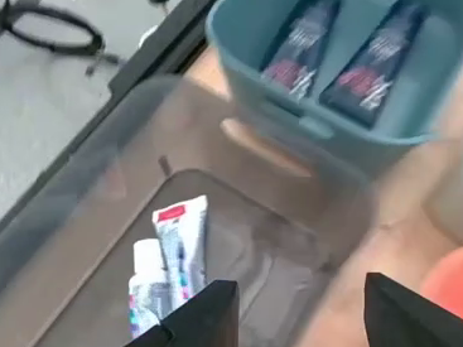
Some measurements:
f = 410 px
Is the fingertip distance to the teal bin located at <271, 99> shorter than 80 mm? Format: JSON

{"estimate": false}

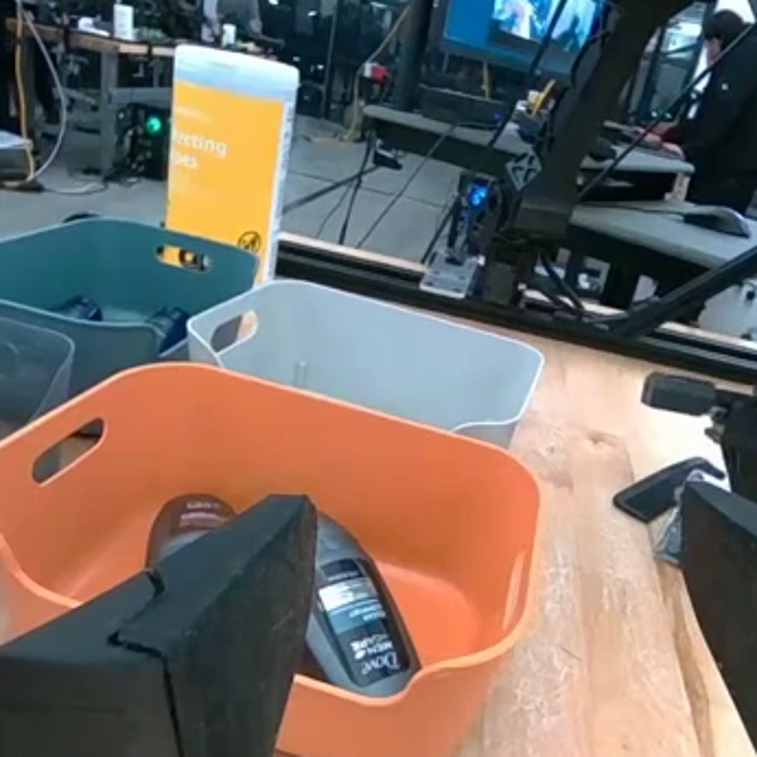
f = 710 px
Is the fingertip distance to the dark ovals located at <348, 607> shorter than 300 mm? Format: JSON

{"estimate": true}

